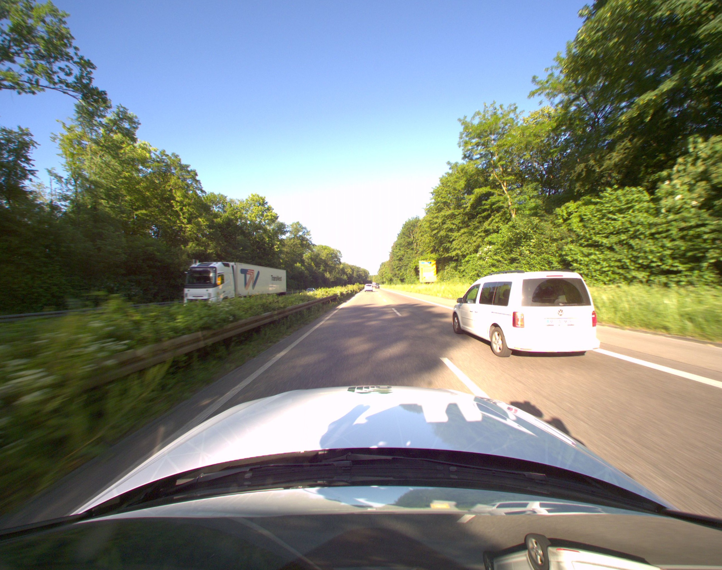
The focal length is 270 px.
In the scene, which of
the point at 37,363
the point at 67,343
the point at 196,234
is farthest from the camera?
the point at 196,234

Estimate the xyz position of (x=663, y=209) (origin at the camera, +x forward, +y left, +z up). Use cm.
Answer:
(1066, -1172, 289)

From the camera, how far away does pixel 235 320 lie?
233 inches

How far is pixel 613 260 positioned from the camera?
1291cm

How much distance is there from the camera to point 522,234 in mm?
20534

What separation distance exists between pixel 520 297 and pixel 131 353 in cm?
599

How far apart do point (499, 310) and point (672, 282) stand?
31.4 feet

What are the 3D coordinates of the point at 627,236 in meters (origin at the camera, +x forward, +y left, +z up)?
(12.36, -11.94, 2.09)

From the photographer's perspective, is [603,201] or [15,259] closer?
[603,201]

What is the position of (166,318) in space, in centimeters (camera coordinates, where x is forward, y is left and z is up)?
(453, 335, -58)

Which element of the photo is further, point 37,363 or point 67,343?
point 67,343

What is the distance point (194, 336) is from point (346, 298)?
26090 millimetres

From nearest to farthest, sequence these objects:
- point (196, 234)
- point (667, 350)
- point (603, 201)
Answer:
point (667, 350) < point (603, 201) < point (196, 234)

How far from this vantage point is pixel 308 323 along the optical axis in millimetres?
11080

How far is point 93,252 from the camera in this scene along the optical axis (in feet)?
64.2

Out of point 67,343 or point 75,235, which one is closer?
point 67,343

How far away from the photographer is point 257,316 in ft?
23.9

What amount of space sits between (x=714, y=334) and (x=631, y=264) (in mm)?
10155

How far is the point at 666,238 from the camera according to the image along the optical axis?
10.8 m

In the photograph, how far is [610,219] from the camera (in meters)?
13.6

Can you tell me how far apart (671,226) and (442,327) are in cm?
990

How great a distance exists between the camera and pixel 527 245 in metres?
21.1

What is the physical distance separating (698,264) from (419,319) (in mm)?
10173
